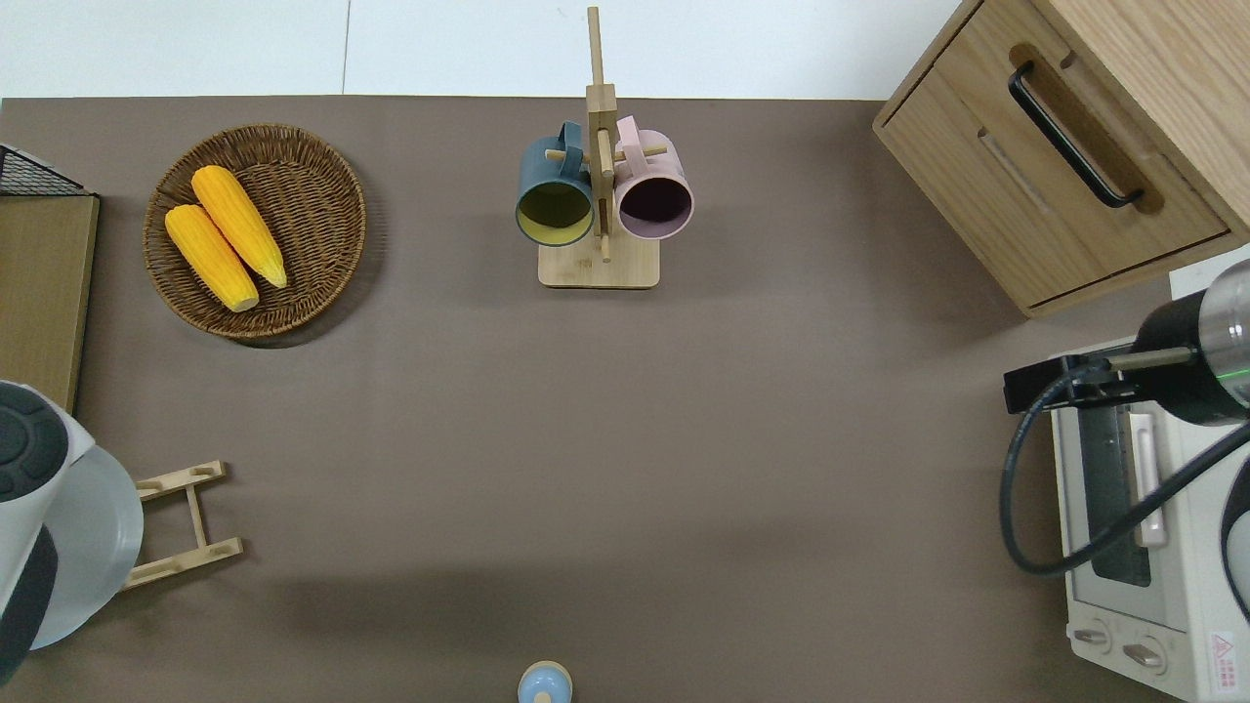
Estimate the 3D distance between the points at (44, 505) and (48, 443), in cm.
3.4
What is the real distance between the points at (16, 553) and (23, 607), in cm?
3.1
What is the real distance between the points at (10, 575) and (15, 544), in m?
0.018
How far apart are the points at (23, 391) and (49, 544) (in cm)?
9.0
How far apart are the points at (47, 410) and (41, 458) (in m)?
0.029
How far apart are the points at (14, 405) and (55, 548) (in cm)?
9.1
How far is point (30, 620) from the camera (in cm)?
36.5
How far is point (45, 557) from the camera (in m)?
0.378
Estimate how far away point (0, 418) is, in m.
0.348
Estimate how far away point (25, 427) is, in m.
0.355
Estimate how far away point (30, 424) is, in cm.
35.7
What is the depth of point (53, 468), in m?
0.357
